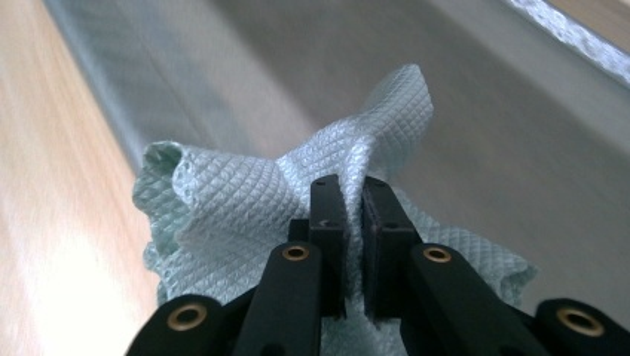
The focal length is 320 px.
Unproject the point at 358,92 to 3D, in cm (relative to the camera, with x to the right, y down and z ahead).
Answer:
(2.1, -4.1, 15.4)

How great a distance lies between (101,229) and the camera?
104 mm

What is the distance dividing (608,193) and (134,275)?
19.0cm

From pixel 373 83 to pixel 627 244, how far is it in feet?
0.407

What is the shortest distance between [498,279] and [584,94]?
0.159m

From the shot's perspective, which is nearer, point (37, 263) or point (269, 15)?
point (37, 263)

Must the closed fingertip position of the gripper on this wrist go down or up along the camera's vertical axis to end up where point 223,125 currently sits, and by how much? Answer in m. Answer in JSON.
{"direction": "up", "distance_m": 0.028}

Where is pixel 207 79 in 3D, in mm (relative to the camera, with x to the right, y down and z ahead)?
(-49, -45, 146)

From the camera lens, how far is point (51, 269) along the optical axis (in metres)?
0.096

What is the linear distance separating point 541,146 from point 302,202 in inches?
4.87

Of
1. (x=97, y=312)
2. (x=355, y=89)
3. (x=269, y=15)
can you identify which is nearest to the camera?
(x=97, y=312)

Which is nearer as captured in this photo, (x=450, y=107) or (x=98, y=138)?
(x=98, y=138)

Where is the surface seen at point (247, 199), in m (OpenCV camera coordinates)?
(-0.019, 0.006, 0.094)

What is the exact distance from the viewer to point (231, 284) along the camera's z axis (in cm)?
8.6

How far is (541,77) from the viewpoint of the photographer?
18.1 centimetres

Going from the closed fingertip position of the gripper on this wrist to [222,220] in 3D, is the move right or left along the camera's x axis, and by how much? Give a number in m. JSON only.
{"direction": "left", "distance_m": 0.035}

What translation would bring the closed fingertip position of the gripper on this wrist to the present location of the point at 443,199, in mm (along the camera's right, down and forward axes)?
(43, 2, 16)

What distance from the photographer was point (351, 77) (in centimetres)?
15.9

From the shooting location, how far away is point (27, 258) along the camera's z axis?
97 mm

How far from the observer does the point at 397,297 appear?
0.076m

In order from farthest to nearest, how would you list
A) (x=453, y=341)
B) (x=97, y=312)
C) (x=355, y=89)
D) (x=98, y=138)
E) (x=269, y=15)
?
(x=269, y=15) > (x=355, y=89) > (x=98, y=138) > (x=97, y=312) > (x=453, y=341)

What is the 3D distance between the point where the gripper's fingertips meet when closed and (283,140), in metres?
0.034

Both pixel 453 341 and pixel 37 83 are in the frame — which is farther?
pixel 37 83

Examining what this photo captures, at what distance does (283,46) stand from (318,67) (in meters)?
0.022

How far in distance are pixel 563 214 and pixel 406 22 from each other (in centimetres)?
13.2

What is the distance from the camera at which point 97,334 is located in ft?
0.292

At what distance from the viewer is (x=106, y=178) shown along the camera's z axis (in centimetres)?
11.4
